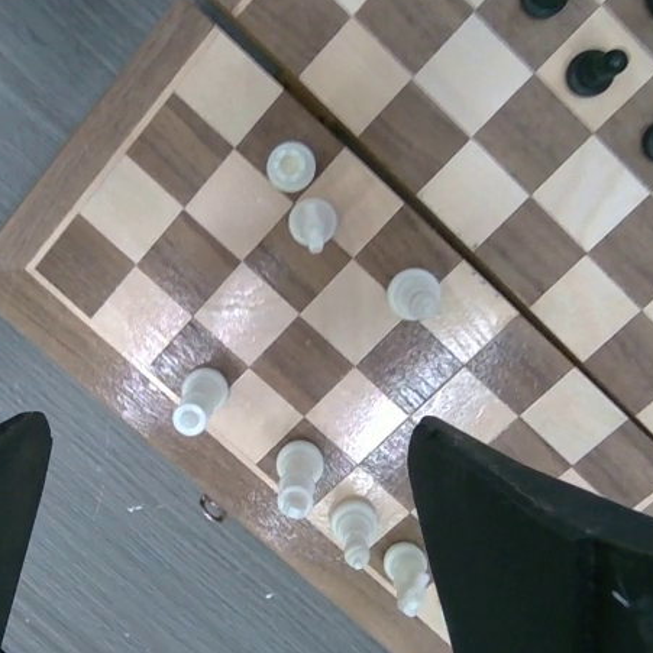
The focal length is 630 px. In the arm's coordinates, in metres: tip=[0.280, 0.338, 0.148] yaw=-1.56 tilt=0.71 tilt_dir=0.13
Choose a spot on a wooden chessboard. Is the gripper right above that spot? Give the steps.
Wooden chessboard: at (146, 270)
Spot straight below the gripper: (251, 349)
Error right in the picture ≈ -0.042 m
Error up in the picture ≈ 0.031 m
Picture right, in the arm's axes = (cos(yaw), sin(yaw)) = (cos(-1.56), sin(-1.56)) = (0.011, -1.000)
Picture up, in the arm's axes = (-sin(yaw), cos(yaw)) = (1.000, 0.011)
Move = error right × picture right + error up × picture up = -0.042 × (0.011, -1.000) + 0.031 × (1.000, 0.011) = (0.031, 0.042) m
Target = tip + move = (0.280, 0.338) + (0.031, 0.042) = (0.311, 0.380) m
Length of the move = √(0.031² + 0.042²) = 0.052 m
Lined up (within 0.02 m)? 0.052 ≥ 0.02, so no
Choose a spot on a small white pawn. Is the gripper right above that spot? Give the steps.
Small white pawn: at (407, 574)
Spot straight below the gripper: (251, 349)
Error right in the picture ≈ 0.066 m
Error up in the picture ≈ -0.092 m
Picture right, in the arm's axes = (cos(yaw), sin(yaw)) = (cos(-1.56), sin(-1.56)) = (0.011, -1.000)
Picture up, in the arm's axes = (-sin(yaw), cos(yaw)) = (1.000, 0.011)
Move = error right × picture right + error up × picture up = 0.066 × (0.011, -1.000) + (-0.092) × (1.000, 0.011) = (-0.091, -0.067) m
Target = tip + move = (0.280, 0.338) + (-0.091, -0.067) = (0.189, 0.271) m
Length of the move = √((-0.091)² + (-0.067)²) = 0.113 m
Lined up (within 0.02 m)? 0.113 ≥ 0.02, so no
